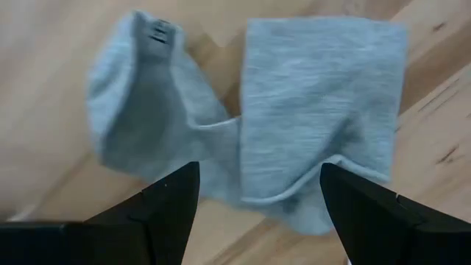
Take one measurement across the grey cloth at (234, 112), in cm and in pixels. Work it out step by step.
Actual size: about 15.0 cm
Endpoints: (89, 92), (393, 134)
Apparent size = sqrt((393 - 89)^2 + (134 - 92)^2) = 307 px
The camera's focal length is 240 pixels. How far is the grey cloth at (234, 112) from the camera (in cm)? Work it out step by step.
Distance = focal length * actual size / apparent size = 240 * 15.0 / 307 = 11.7 cm
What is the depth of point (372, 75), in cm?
11.1
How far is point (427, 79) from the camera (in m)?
0.128
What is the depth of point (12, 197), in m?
0.143
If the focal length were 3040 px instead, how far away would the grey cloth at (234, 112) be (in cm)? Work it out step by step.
Distance = focal length * actual size / apparent size = 3040 * 15.0 / 307 = 148.5 cm
